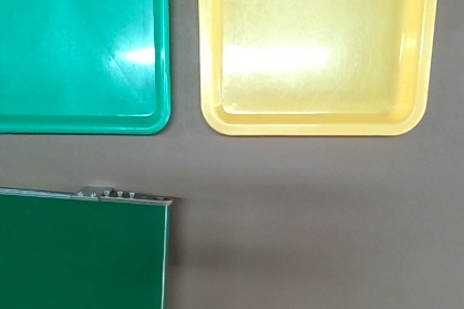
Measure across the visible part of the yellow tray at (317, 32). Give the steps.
Physical span: about 26.5 cm
Opposite edges: (200, 39), (432, 39)
Span in the image = 432 - 200 = 232 px
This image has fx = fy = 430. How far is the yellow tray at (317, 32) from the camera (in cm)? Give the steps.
Distance from the camera = focal length * physical span / span in the image = 430 * 26.5 / 232 = 49.1 cm
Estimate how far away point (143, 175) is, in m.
0.549
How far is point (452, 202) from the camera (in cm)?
54.9
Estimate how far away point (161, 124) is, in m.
0.515
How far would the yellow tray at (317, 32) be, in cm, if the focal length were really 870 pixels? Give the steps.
Distance from the camera = focal length * physical span / span in the image = 870 * 26.5 / 232 = 99.4 cm
